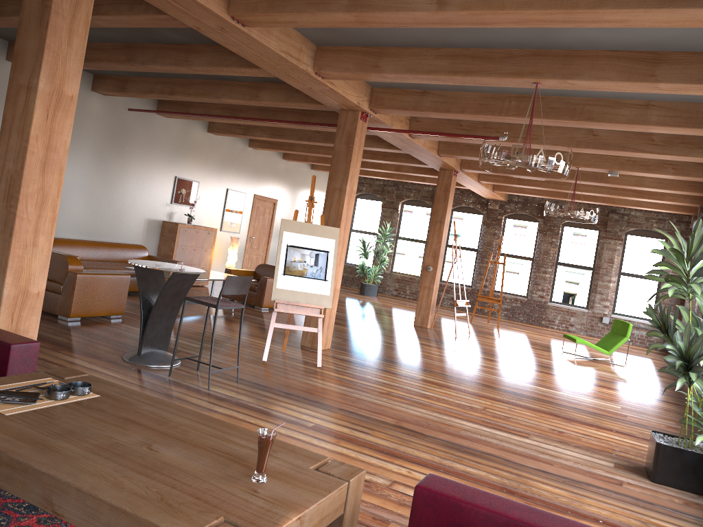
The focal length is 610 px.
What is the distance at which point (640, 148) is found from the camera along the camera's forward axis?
7643 mm

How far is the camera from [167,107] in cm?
1099

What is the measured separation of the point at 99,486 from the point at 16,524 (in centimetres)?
100

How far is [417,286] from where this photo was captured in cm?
1689

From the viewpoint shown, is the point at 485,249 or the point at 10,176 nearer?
the point at 10,176

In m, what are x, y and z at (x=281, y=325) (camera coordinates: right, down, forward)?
(-0.78, 1.00, 6.74)

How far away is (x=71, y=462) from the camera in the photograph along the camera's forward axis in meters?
2.10

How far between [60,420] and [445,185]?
32.4ft

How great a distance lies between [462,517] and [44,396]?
1.87 meters

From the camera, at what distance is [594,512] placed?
3883 mm

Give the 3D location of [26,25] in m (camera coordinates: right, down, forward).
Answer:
(-2.04, -1.32, 3.82)

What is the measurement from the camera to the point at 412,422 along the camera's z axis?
522 cm

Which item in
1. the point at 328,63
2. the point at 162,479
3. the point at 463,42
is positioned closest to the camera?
the point at 162,479

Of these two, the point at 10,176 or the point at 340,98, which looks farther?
the point at 340,98

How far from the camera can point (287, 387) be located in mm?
5674

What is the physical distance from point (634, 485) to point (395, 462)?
1868 mm

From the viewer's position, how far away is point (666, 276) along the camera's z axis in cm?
456

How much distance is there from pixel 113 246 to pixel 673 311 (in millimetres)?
12300

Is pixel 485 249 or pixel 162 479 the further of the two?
pixel 485 249

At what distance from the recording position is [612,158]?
30.0 feet

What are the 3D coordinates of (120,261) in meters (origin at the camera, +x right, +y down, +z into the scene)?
(-3.95, 0.45, 10.40)

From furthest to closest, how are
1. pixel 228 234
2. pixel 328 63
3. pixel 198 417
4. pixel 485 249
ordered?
1. pixel 485 249
2. pixel 228 234
3. pixel 328 63
4. pixel 198 417

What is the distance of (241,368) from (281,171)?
9514mm
